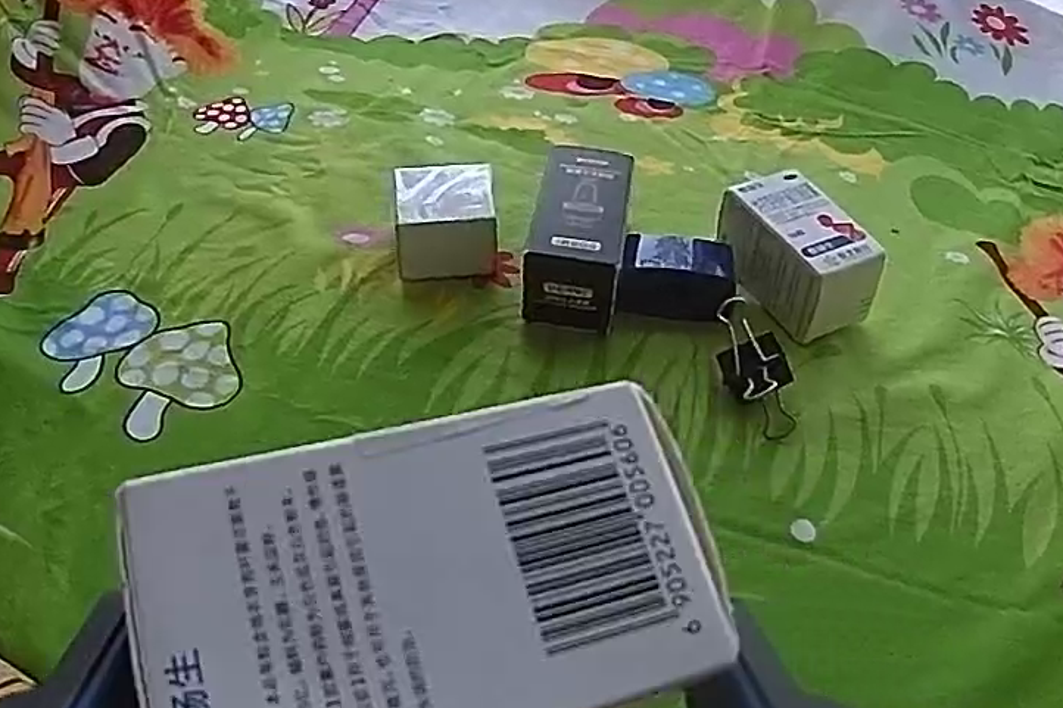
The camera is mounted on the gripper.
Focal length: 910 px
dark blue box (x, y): [673, 275]
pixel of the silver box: [445, 220]
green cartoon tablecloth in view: yes
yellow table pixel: not found
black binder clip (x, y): [758, 371]
